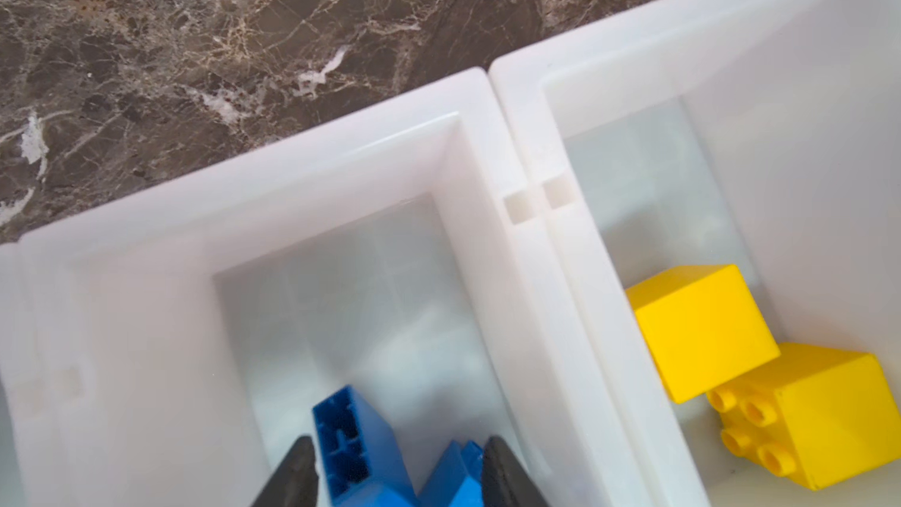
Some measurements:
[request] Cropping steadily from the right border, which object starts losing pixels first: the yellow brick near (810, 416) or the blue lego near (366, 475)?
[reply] the yellow brick
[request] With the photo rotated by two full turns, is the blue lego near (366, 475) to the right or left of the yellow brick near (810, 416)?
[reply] left
